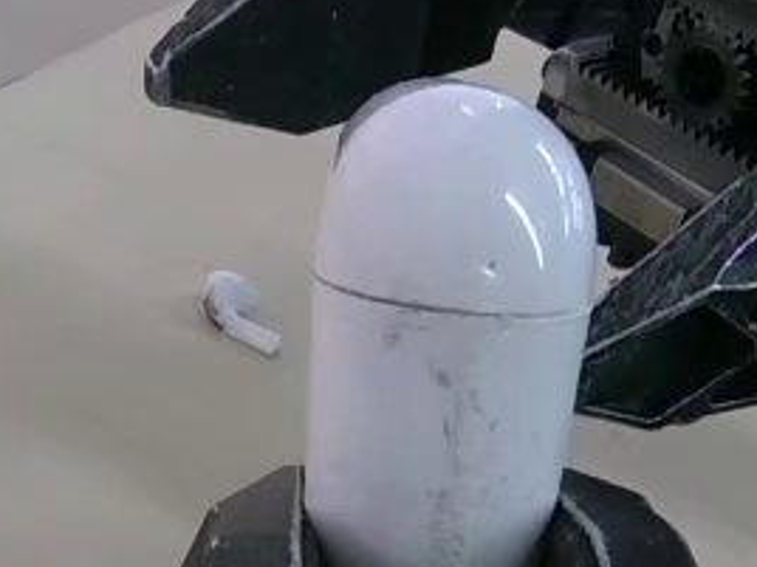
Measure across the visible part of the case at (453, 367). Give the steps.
Physical span ≈ 2.0 cm
Endpoints: (313, 344), (575, 388)
Apparent span = √((575 − 313)² + (388 − 344)²) = 266 px
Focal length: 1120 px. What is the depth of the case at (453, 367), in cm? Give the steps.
Distance from the camera = focal length × physical span ÷ apparent span = 1120 × 2.0 ÷ 266 = 8.4 cm
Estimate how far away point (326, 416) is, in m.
0.086
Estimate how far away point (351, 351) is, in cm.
8.3
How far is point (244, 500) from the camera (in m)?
0.090
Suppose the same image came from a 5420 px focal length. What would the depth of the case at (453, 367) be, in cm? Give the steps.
Distance from the camera = focal length × physical span ÷ apparent span = 5420 × 2.0 ÷ 266 = 40.8 cm
